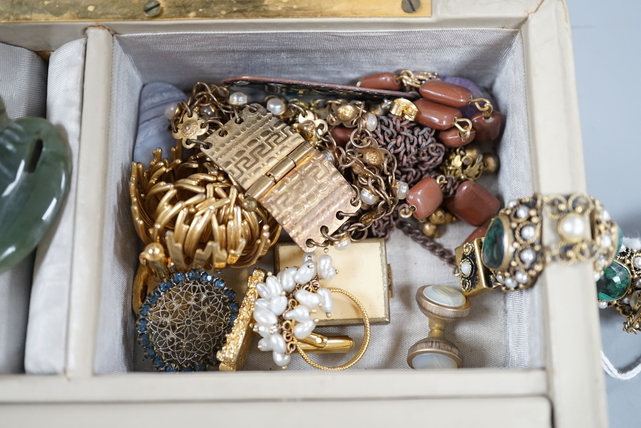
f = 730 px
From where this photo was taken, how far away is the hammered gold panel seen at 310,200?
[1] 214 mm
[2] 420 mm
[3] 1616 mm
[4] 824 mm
1
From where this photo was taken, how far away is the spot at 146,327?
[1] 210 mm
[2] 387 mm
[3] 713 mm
1
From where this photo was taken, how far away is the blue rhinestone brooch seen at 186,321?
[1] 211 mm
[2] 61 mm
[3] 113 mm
1
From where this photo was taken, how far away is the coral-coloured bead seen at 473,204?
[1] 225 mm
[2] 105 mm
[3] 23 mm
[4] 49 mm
1
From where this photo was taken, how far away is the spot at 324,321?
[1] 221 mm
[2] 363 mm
1
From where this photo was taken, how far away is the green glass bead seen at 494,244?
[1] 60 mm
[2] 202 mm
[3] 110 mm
2
